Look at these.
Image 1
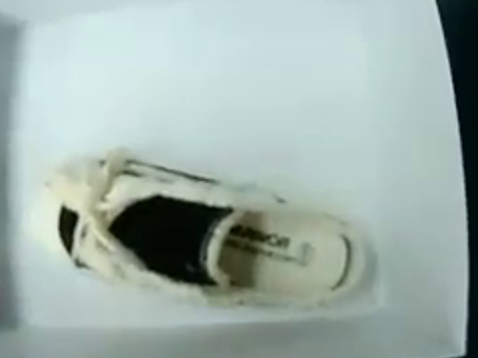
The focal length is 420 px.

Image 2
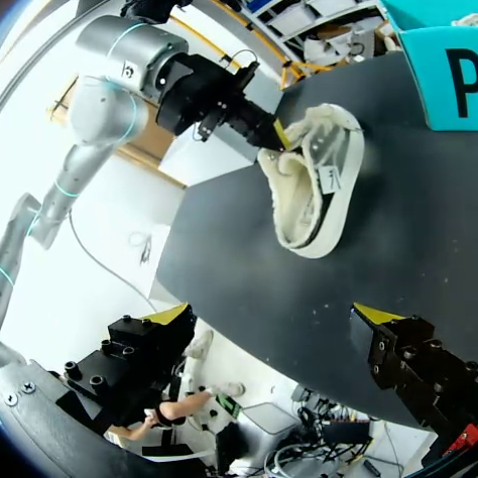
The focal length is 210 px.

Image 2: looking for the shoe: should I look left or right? Right
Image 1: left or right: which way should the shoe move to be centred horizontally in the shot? Right
